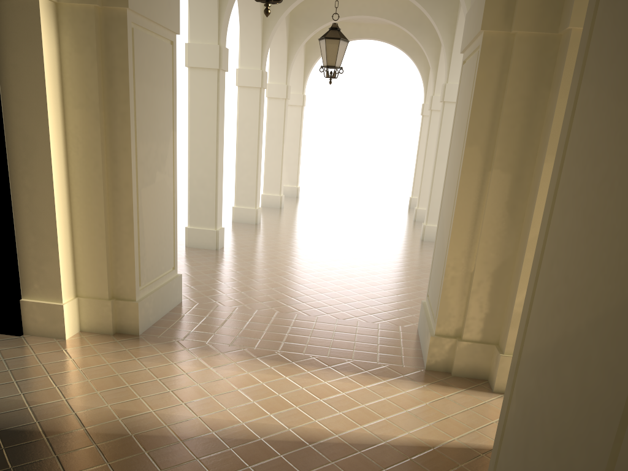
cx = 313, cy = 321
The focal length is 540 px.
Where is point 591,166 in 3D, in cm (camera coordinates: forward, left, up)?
(216, -112, 62)

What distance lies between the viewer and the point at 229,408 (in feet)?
16.6

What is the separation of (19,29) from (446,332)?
545cm

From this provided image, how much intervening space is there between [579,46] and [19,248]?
582 cm

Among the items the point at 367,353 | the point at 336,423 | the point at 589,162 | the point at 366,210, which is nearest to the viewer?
the point at 589,162

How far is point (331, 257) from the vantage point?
11.8 m

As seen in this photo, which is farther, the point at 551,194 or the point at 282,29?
the point at 282,29

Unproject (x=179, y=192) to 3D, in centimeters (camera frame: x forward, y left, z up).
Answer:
(2098, 523, 504)

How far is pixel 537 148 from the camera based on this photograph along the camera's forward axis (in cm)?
537

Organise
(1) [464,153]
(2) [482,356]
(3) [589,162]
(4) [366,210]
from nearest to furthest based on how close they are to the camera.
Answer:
1. (3) [589,162]
2. (1) [464,153]
3. (2) [482,356]
4. (4) [366,210]

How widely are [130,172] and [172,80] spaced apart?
1.64 m

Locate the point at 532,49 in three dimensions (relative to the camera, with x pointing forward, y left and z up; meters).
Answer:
(5.10, -2.07, 2.58)

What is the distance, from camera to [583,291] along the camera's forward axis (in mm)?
2101

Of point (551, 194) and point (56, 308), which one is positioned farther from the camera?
point (56, 308)

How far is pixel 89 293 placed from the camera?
6471mm

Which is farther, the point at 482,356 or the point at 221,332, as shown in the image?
the point at 221,332

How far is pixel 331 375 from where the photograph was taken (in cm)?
595

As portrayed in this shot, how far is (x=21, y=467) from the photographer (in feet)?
13.1

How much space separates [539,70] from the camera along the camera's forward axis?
5.15 m

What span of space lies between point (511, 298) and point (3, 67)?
5.76 metres

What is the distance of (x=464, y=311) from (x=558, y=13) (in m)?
3.00

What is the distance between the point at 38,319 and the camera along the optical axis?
20.6 feet

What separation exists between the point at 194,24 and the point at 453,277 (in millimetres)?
7733
